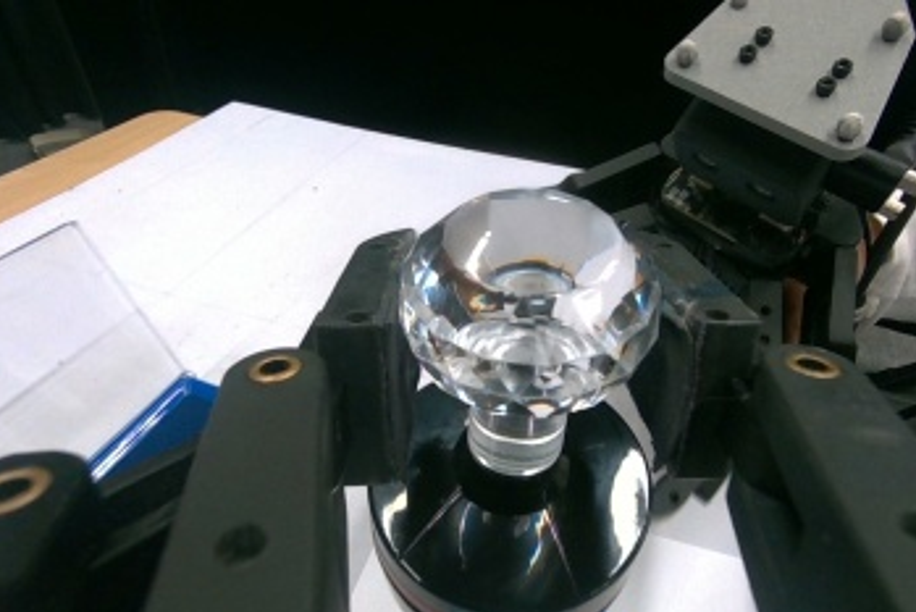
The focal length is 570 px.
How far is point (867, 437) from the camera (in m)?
0.061
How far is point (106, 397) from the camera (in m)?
0.279
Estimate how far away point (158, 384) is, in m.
0.289
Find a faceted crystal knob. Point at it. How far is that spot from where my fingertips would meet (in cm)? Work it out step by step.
Where the fingertips would meet: at (511, 291), depth ≈ 10.8 cm
Faceted crystal knob: at (528, 290), depth ≈ 7.9 cm
Ahead = object depth - fingertip depth = 7.9 - 10.8 = -2.9 cm
Right of the fingertips ≈ 0.1 cm
Down from the fingertips ≈ 0.1 cm
Total distance = √(ahead² + right² + down²) = √((-2.9)² + 0.1² + 0.1²) = 2.9 cm
